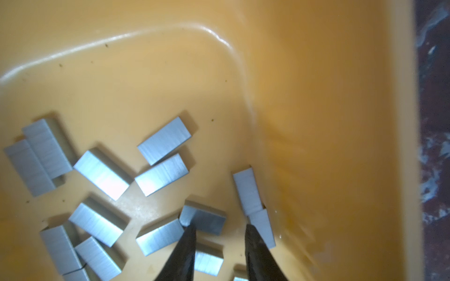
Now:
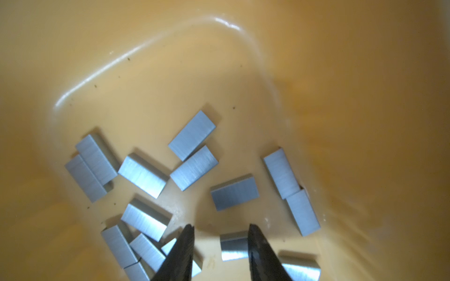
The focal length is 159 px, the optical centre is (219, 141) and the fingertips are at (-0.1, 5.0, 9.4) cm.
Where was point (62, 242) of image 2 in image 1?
out of view
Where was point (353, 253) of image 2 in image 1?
[301, 273]
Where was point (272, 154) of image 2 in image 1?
[242, 172]
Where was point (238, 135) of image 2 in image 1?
[213, 148]
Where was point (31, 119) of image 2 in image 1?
out of view
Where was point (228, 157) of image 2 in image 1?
[199, 168]
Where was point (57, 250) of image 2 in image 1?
out of view
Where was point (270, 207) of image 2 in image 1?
[233, 222]
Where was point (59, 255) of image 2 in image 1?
out of view
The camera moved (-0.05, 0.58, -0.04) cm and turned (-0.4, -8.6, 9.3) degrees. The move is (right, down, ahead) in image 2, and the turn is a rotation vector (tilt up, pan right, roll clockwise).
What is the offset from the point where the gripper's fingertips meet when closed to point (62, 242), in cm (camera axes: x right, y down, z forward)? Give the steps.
Same point in image 1: out of view, so can't triangulate
Depth ≈ 8.6 cm
Right of the camera ≈ -8.5 cm
Down from the camera ≈ 5.2 cm
From the fingertips = (right, down, depth) - fingertips = (-8.5, 5.2, 8.6) - (-0.1, 5.0, 9.4) = (-8.4, 0.2, -0.8) cm
If I closed now, would that point be between the fingertips? no
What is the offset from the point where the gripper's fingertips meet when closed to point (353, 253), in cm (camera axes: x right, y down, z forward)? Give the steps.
Same point in image 1: (301, 273)
Lens distortion: small, but non-square pixels can throw off triangulation
Depth ≈ 9.3 cm
Right of the camera ≈ 7.9 cm
Down from the camera ≈ 6.2 cm
From the fingertips = (right, down, depth) - fingertips = (7.9, 6.2, 9.3) - (-0.1, 5.0, 9.4) = (8.0, 1.2, -0.1) cm
If I closed now, would that point be between the fingertips? no
